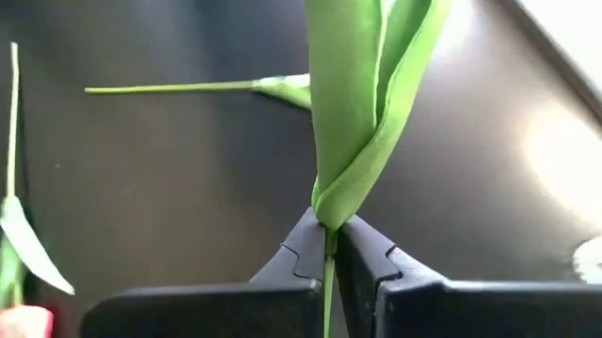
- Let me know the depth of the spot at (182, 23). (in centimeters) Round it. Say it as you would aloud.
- Thirty-nine centimetres.
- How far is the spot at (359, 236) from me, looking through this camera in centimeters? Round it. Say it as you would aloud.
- Eight centimetres.
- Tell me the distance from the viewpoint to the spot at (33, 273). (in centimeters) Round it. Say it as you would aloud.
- Twenty-six centimetres.
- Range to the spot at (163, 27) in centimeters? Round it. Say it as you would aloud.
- Thirty-eight centimetres.
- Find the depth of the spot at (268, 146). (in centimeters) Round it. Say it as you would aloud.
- Thirty-four centimetres.
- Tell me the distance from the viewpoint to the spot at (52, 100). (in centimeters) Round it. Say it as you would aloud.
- Thirty-three centimetres.
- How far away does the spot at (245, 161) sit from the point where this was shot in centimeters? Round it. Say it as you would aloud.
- Thirty-three centimetres.
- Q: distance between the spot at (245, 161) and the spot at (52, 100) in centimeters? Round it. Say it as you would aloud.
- Twenty-two centimetres.
